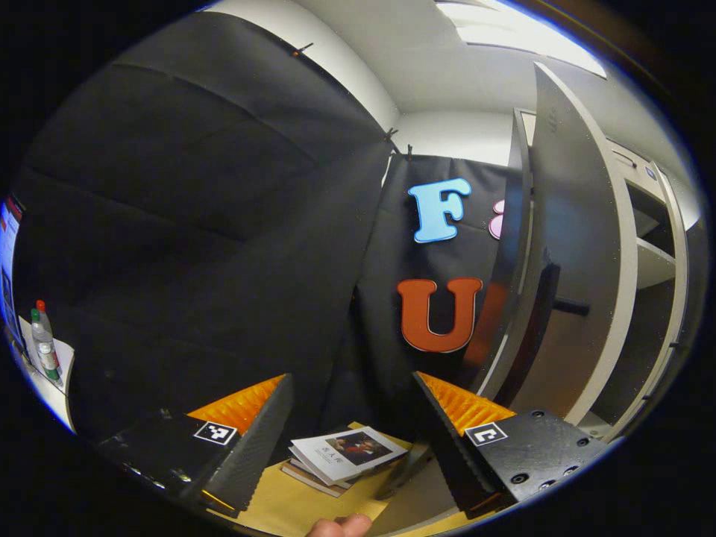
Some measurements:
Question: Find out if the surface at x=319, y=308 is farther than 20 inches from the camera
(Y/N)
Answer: Y

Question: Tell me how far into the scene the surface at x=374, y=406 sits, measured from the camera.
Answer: approximately 82 centimetres

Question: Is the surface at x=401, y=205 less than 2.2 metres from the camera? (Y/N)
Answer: Y

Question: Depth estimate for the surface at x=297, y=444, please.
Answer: approximately 39 centimetres

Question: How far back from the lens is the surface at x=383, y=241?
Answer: approximately 97 centimetres

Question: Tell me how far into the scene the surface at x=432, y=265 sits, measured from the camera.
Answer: approximately 88 centimetres

